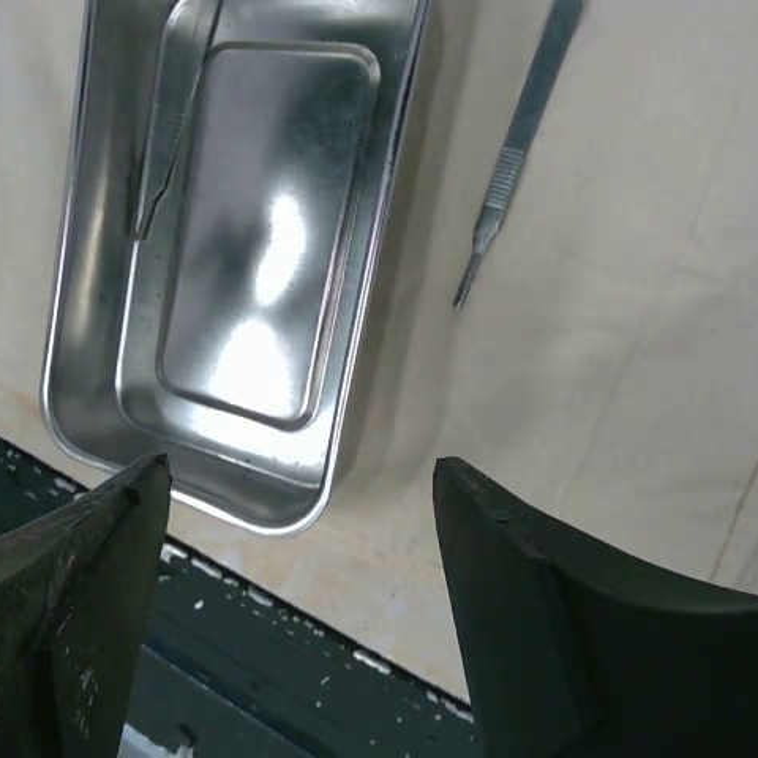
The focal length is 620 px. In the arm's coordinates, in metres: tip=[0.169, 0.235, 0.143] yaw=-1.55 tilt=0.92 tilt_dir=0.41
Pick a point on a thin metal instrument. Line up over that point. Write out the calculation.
Thin metal instrument: pixel (559, 30)
Where the gripper would land: (438, 420)
Offset right in the image ≈ 0.046 m
Offset up in the image ≈ 0.150 m
Image right, in the arm's axes = (cos(yaw), sin(yaw)) = (cos(-1.55), sin(-1.55)) = (0.021, -1.000)
Image up, in the arm's axes = (-sin(yaw), cos(yaw)) = (1.000, 0.021)
Move = offset right × image right + offset up × image up = 0.046 × (0.021, -1.000) + 0.150 × (1.000, 0.021) = (0.151, -0.043) m
New position = tip + move = (0.169, 0.235) + (0.151, -0.043) = (0.320, 0.192) m
Length of the move = √(0.151² + (-0.043)²) = 0.157 m
Lined up to begin with (within 0.02 m)? 0.157 ≥ 0.02, so no
